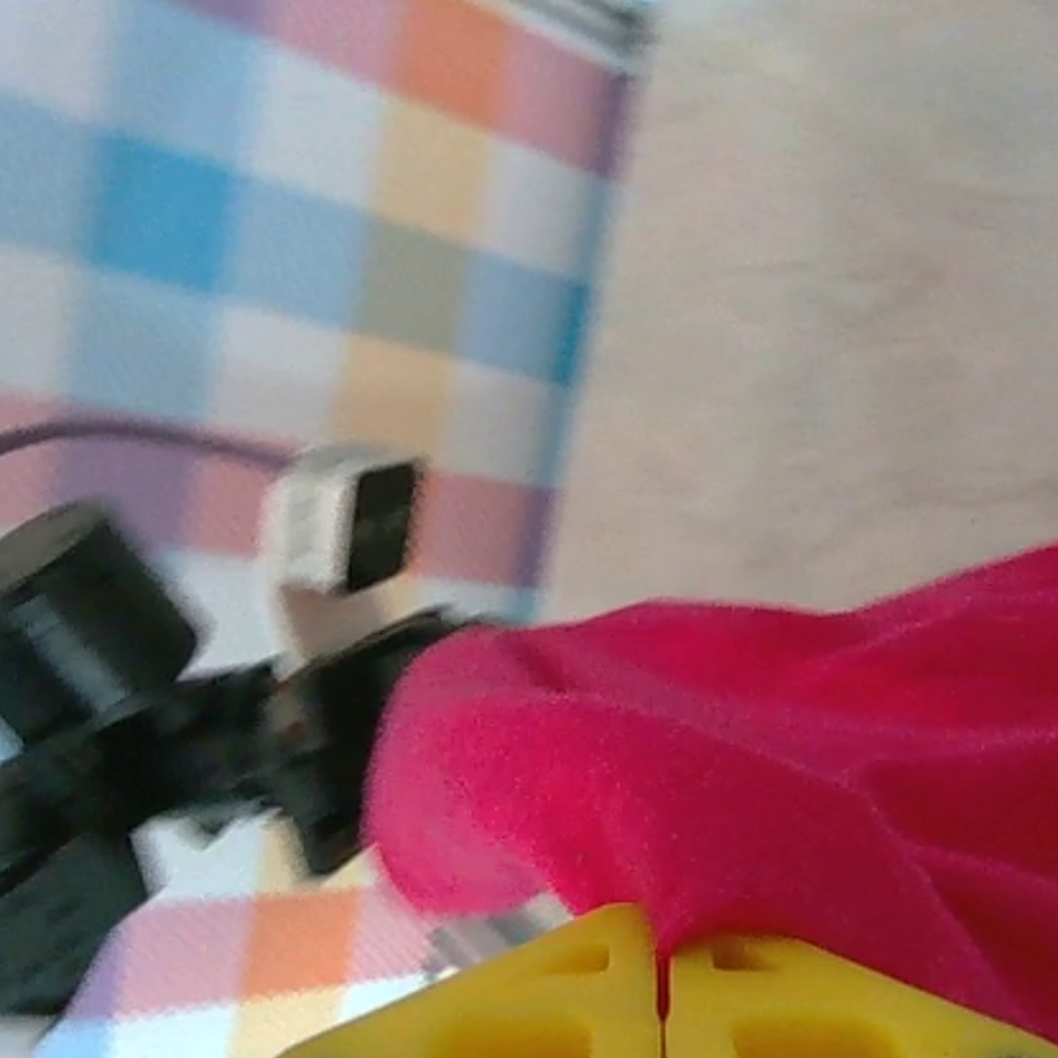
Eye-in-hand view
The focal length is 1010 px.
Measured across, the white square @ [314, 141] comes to 8 centimeters.
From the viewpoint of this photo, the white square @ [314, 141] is 70 centimeters away.
